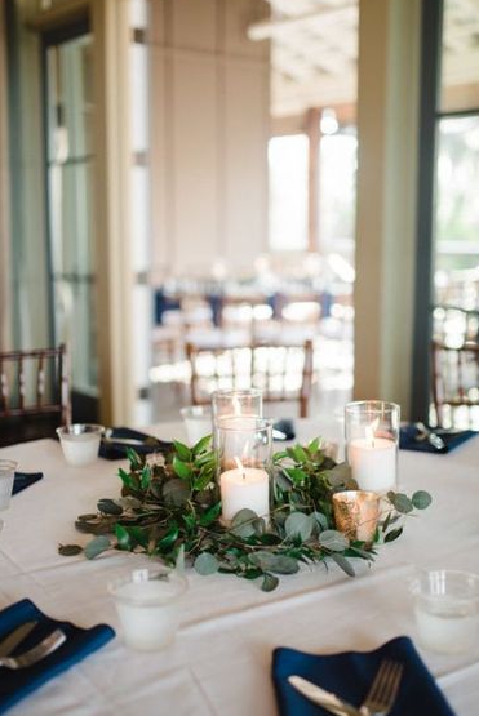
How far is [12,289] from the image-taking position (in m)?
5.85

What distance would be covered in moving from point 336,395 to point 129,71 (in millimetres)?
3125

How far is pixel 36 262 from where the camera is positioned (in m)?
5.78

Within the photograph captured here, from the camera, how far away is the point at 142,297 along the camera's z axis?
493cm

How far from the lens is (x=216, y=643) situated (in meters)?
1.13

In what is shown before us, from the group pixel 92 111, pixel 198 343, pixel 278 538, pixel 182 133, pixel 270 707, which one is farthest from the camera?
pixel 182 133

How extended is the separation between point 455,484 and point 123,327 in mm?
3257

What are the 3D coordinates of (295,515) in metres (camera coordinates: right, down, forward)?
(0.08, 0.24, 1.31)

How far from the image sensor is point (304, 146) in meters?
13.4

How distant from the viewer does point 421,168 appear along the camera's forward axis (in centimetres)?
352

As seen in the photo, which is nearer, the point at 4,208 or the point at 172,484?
the point at 172,484

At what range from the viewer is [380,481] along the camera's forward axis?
156 centimetres

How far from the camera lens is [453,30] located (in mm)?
3418

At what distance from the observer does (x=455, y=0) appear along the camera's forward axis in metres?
3.40

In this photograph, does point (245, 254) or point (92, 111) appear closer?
point (92, 111)

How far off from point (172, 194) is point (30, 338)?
11.9ft

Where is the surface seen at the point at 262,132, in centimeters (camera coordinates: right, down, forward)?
(26, -252, 980)

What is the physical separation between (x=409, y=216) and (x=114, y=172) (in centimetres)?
187

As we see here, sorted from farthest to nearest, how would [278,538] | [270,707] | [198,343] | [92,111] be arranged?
1. [198,343]
2. [92,111]
3. [278,538]
4. [270,707]

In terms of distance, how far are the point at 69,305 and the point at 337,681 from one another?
4740 mm

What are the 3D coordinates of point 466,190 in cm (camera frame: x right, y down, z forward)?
(98, -73, 378)

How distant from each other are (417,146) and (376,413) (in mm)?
2184

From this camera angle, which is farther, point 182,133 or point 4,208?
point 182,133
